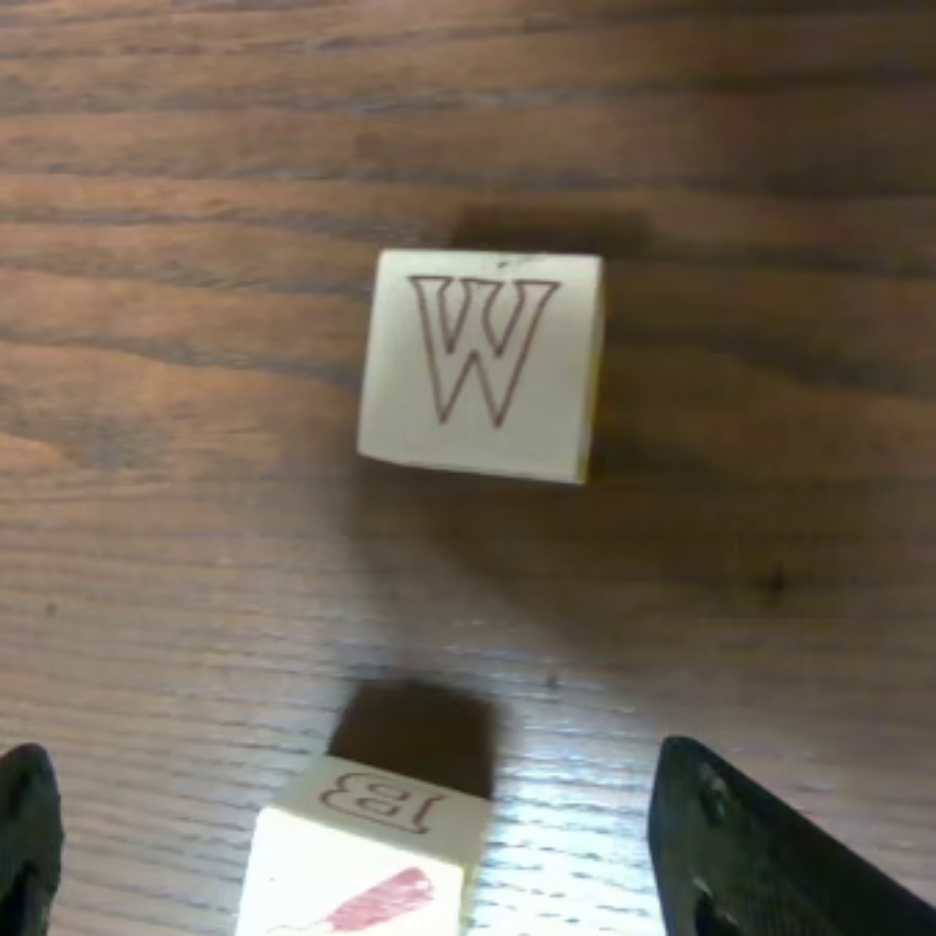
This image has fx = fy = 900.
Input: Does the direction the gripper faces take it within 0.02 m of the white block at (487, 316)? Return a boolean.
Output: false
Input: The white block at (487, 316): how far in front of the fingers, along the direction the hand points?
Output: about 0.049 m
